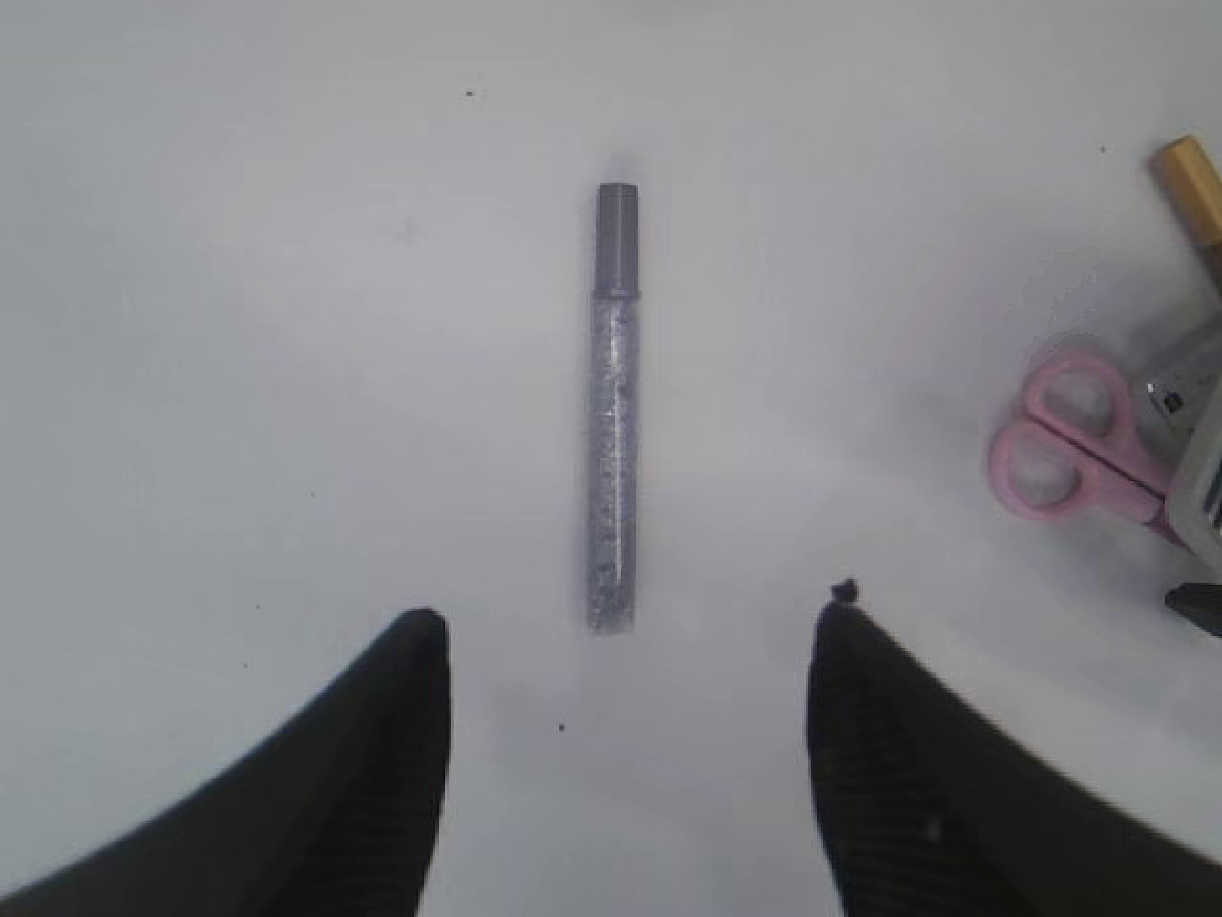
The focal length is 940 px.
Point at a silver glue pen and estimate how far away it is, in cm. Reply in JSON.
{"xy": [611, 409], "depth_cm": 26.5}
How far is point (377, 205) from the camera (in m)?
0.267
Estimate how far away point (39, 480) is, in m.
0.263
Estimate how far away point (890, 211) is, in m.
0.281
